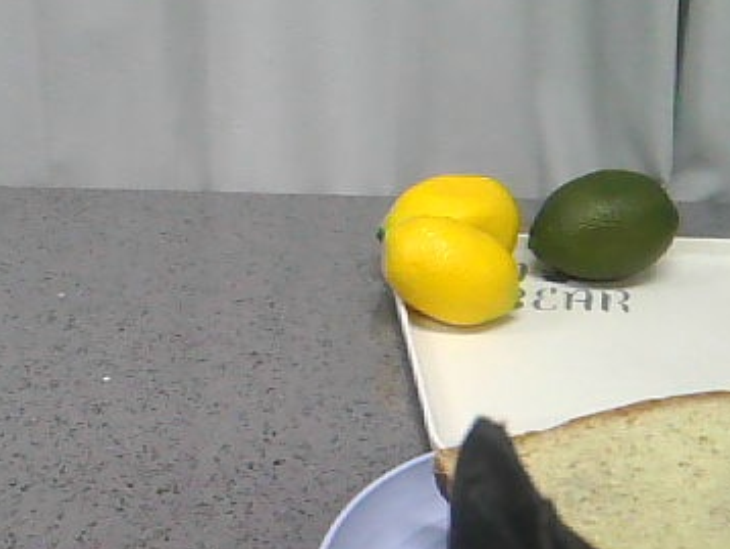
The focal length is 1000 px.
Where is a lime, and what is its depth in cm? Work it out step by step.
Position in the image: (606, 221)
Endpoints: (604, 170), (604, 282)
Size in pixels = 282 - 170 = 112 px
Real size ≈ 6.8 cm
Depth = focal length * real size / size in pixels = 1000 * 6.8 / 112 = 60.7 cm
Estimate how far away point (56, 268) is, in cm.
64.4
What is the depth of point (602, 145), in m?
0.748
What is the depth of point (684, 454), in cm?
35.7
